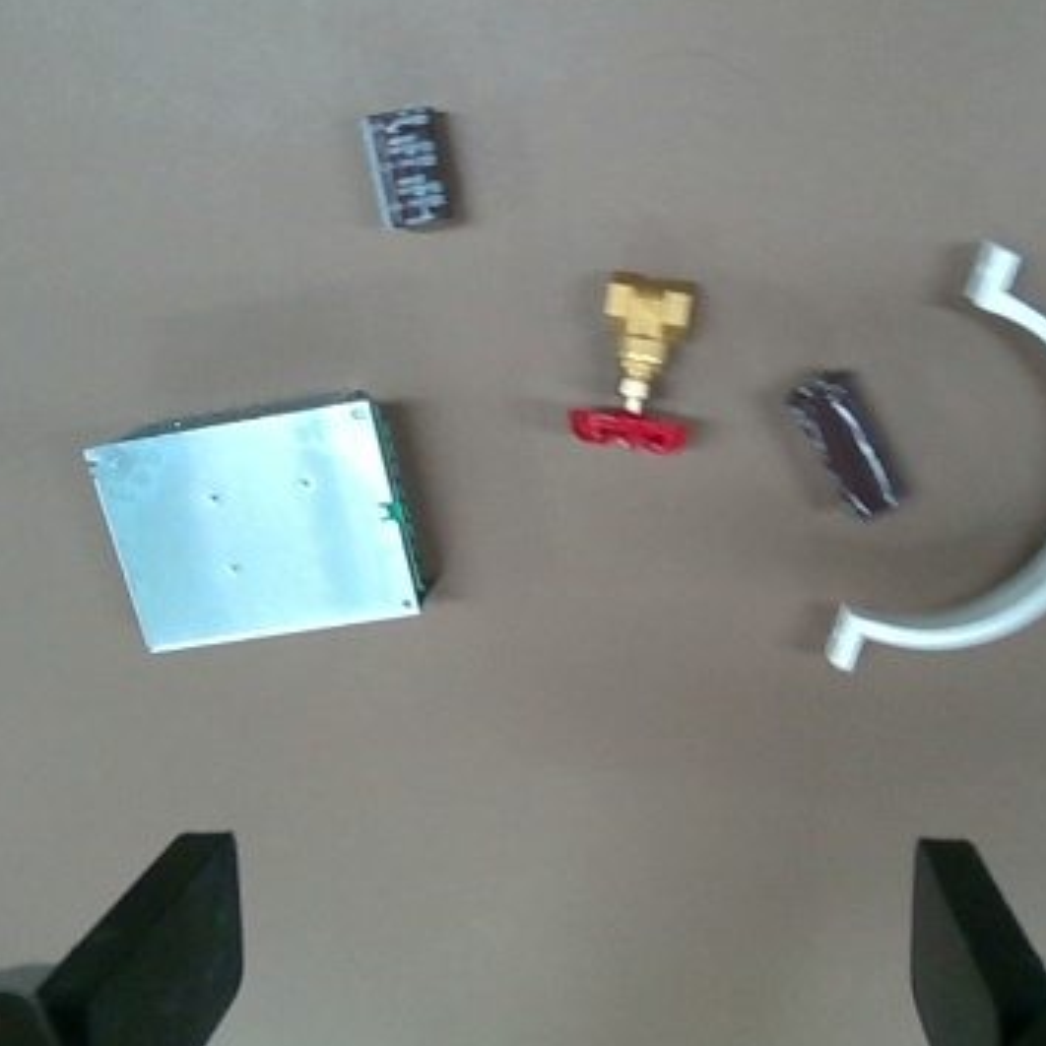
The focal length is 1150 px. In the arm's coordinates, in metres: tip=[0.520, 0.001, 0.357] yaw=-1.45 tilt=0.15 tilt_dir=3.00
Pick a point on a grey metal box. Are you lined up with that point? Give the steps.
Grey metal box: at (261, 521)
Where the gripper would land: (653, 433)
Offset right in the image ≈ -0.172 m
Offset up in the image ≈ -0.038 m
Image right, in the arm's axes = (cos(yaw), sin(yaw)) = (cos(-1.45), sin(-1.45)) = (0.121, -0.993)
Image up, in the arm's axes = (-sin(yaw), cos(yaw)) = (0.993, 0.121)
Move = offset right × image right + offset up × image up = -0.172 × (0.121, -0.993) + (-0.038) × (0.993, 0.121) = (-0.059, 0.166) m
Goal = tip + move = (0.520, 0.001) + (-0.059, 0.166) = (0.461, 0.167) m
Length of the move = √((-0.059)² + 0.166²) = 0.176 m
Lined up (within 0.02 m)? 0.176 ≥ 0.02, so no
